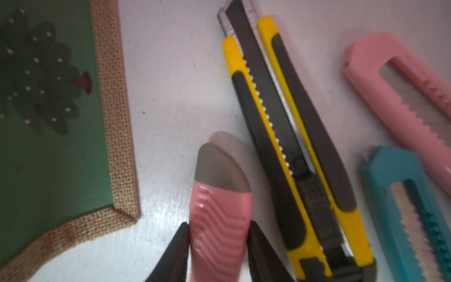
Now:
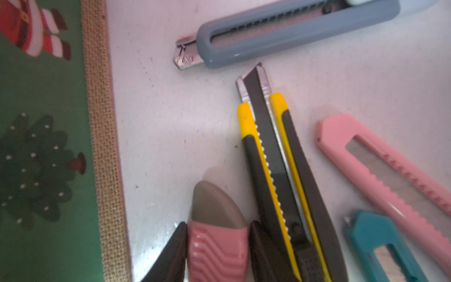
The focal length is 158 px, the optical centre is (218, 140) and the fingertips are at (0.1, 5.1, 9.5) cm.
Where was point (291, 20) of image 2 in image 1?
out of view
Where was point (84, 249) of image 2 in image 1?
[93, 166]
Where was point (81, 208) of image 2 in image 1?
[89, 127]
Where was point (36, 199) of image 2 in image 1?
[43, 106]
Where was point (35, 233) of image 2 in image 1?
[45, 139]
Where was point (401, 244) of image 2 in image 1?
[422, 179]
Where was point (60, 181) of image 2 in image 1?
[66, 96]
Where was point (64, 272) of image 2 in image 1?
[75, 183]
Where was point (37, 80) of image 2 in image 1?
out of view
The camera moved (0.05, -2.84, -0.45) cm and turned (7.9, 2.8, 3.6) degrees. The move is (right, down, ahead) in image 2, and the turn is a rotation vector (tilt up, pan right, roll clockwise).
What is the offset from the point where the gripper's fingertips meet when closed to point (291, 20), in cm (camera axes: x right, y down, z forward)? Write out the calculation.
In image 1: out of view, so can't triangulate
Depth ≈ 9.9 cm
Right of the camera ≈ 4.5 cm
Down from the camera ≈ -7.0 cm
From the fingertips = (right, down, depth) - fingertips = (4.5, -7.0, 9.9) - (0.1, 5.1, 9.5) = (4.4, -12.1, 0.4) cm
Between the fingers? no
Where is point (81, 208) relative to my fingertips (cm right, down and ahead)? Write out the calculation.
In image 1: (89, 127)
Lens distortion: small, but non-square pixels can throw off triangulation
Depth ≈ 9.7 cm
Right of the camera ≈ -8.4 cm
Down from the camera ≈ 3.9 cm
From the fingertips = (right, down, depth) - fingertips = (-8.4, 3.9, 9.7) - (0.1, 5.1, 9.5) = (-8.5, -1.2, 0.2) cm
Between the fingers? no
